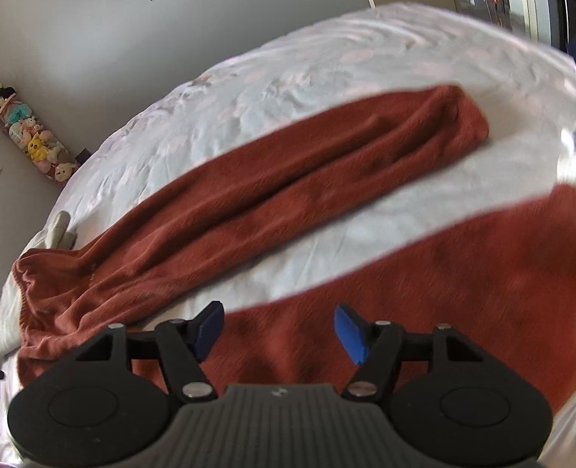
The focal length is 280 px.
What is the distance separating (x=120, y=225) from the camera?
16.22 inches

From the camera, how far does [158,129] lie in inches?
28.59

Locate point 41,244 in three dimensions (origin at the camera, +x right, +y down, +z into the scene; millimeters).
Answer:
(-613, 23, 494)

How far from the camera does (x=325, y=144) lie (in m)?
0.32

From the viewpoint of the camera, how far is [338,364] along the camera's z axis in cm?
20.3

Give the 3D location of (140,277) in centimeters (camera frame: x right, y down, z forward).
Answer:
(-19.9, 5.7, 33.8)

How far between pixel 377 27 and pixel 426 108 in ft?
1.83

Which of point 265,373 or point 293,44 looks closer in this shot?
point 265,373

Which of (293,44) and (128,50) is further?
(128,50)

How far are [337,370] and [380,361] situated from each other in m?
0.15

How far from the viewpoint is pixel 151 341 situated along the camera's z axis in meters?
0.08

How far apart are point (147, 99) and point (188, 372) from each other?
2006mm

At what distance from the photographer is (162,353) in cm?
7.0

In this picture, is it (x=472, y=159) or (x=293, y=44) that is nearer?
(x=472, y=159)

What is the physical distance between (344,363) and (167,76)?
1901 millimetres

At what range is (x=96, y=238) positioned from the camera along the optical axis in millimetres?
434

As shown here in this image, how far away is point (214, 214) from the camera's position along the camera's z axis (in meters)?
0.34
